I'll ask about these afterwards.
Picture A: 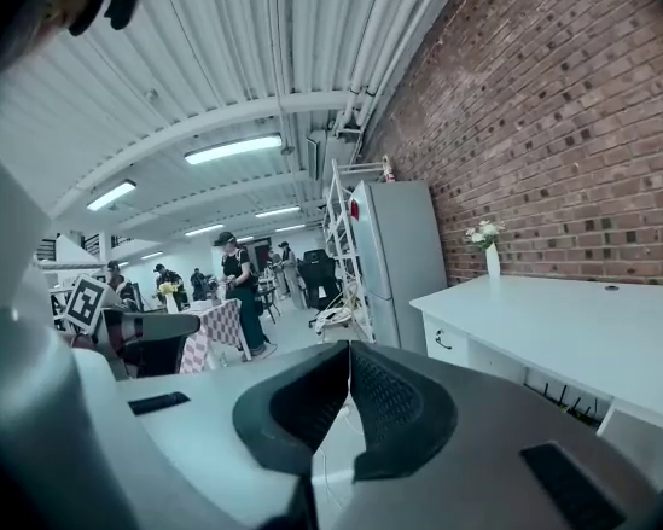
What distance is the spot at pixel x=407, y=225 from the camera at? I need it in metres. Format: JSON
{"value_m": 1.22}

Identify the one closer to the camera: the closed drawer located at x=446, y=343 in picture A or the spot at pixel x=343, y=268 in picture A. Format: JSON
{"value": "closed drawer located at x=446, y=343 in picture A"}

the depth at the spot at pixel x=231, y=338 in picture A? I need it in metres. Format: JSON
{"value_m": 1.77}

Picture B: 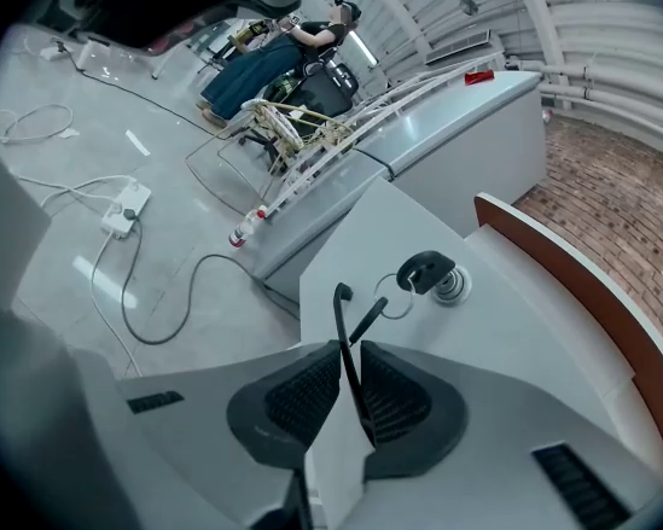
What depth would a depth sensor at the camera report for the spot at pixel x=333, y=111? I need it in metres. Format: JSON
{"value_m": 1.34}

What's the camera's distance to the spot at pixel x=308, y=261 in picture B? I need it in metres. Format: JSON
{"value_m": 0.72}

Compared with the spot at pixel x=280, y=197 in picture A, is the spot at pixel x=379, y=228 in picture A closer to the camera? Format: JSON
{"value": true}

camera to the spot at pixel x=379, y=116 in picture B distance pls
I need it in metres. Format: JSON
{"value_m": 0.79}

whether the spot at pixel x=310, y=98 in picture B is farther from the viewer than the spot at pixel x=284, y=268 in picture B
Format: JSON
{"value": true}

